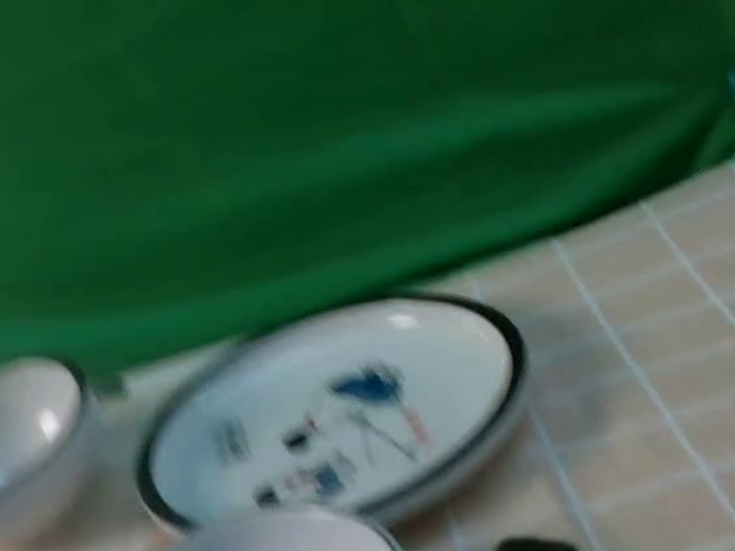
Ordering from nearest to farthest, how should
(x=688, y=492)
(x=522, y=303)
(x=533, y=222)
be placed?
(x=688, y=492) → (x=522, y=303) → (x=533, y=222)

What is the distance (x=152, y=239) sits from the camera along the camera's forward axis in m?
0.685

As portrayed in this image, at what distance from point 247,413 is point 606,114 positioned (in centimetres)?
25.0

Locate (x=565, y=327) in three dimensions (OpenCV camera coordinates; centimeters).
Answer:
(9.6, 2.6, 59.6)

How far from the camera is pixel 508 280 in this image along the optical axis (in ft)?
2.161

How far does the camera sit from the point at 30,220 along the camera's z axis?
0.680 metres

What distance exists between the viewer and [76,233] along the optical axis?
68.4cm

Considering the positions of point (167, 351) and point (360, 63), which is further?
point (167, 351)

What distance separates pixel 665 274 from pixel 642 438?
137 millimetres

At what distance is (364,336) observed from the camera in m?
0.628

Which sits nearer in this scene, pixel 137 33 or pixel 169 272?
pixel 137 33

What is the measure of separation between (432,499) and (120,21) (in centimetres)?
31.8

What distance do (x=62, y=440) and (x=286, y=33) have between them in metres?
0.252

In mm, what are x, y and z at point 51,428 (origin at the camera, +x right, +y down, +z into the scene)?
(-163, 79, 596)

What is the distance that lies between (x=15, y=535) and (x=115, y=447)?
0.110 metres

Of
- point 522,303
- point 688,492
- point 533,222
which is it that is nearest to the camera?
point 688,492

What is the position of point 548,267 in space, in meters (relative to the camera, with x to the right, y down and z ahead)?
(0.097, -0.004, 0.656)

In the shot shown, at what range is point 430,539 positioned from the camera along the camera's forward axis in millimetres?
481

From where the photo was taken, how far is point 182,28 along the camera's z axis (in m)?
0.640

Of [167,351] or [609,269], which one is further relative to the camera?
[167,351]

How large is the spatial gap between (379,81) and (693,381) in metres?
0.238

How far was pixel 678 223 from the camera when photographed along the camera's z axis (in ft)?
2.140

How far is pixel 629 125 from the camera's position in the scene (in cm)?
66.5
